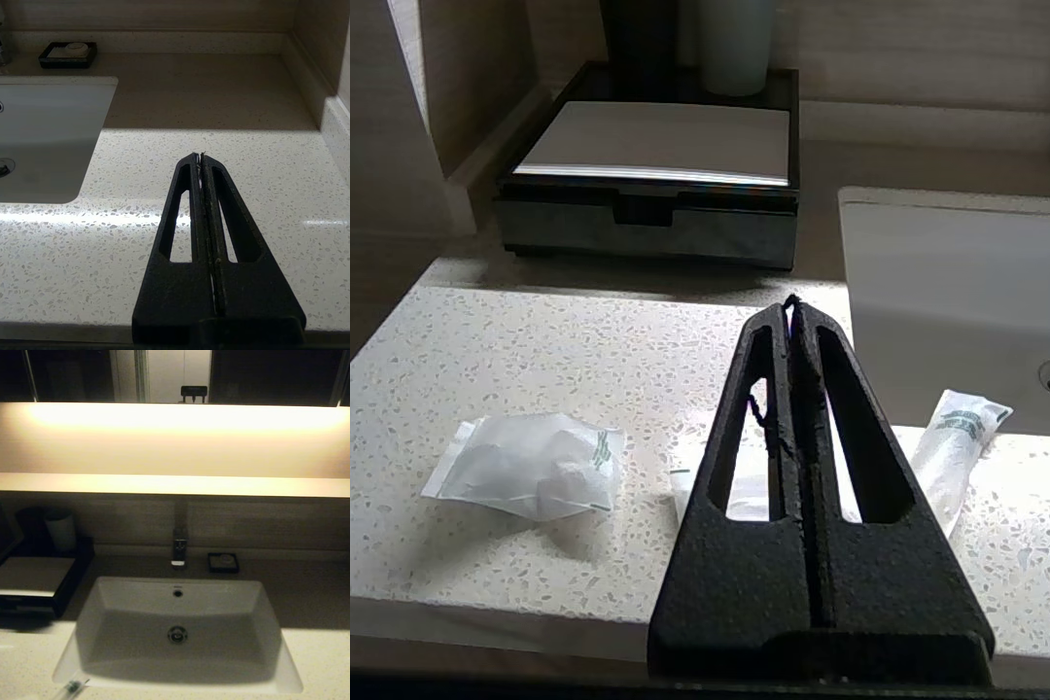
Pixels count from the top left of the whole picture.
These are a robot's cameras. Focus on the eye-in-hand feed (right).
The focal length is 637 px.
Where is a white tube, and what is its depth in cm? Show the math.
Location: (953, 450)
Edges: (918, 442), (972, 469)
Size in pixels = sqrt((972 - 918)**2 + (469 - 442)**2) = 60 px
Real size ~ 3.1 cm
Depth = focal length * real size / size in pixels = 637 * 3.1 / 60 = 32.9 cm
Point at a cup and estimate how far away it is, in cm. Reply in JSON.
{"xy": [737, 43], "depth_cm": 56.5}
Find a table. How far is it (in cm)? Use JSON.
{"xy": [407, 370], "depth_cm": 40.8}
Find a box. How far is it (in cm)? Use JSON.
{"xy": [649, 185], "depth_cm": 44.9}
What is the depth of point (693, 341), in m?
0.43
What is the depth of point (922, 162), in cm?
64.9
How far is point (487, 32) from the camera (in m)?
0.55
